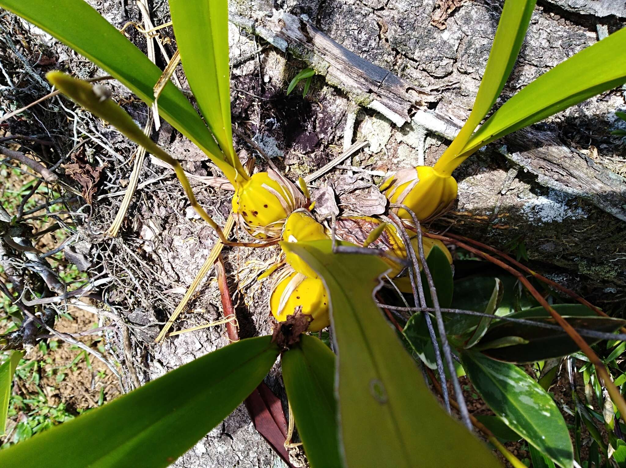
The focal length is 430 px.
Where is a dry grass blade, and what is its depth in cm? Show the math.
Location: (196, 281)
Edge pixels: (158, 342), (233, 217)
Size in pixels = sqrt((233 - 158)^2 + (342 - 217)^2) = 146 px
Actual size: about 11.3 cm
Depth = focal length * actual size / size in pixels = 430 * 11.3 / 146 = 33.3 cm
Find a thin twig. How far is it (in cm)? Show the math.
Location: (421, 300)
Edge pixels: (392, 212), (451, 411)
Size in pixels = sqrt((451 - 392)^2 + (411 - 212)^2) = 208 px
Actual size: about 12.0 cm
Depth = focal length * actual size / size in pixels = 430 * 12.0 / 208 = 24.8 cm
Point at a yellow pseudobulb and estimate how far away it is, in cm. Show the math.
Location: (421, 192)
Edge pixels: (381, 189), (455, 194)
Size in pixels = sqrt((455 - 381)^2 + (194 - 189)^2) = 74 px
Actual size: about 5.0 cm
Depth = focal length * actual size / size in pixels = 430 * 5.0 / 74 = 29.1 cm
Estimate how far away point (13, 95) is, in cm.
31.8
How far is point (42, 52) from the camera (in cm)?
31.4
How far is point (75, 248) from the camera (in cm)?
37.8
